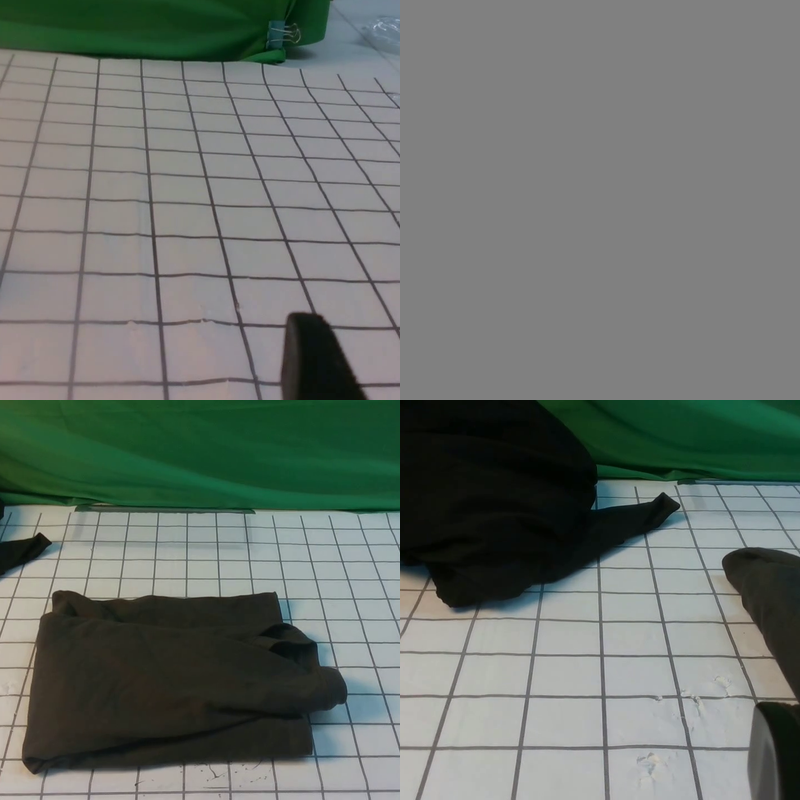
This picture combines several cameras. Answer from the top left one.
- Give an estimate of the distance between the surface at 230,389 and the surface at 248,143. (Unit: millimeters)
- 267mm
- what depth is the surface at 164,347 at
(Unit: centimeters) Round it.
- 29cm
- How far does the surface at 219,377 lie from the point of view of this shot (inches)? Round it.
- 11in
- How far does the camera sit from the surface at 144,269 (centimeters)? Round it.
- 34cm
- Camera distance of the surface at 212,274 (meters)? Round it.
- 0.34m
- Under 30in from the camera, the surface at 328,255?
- yes
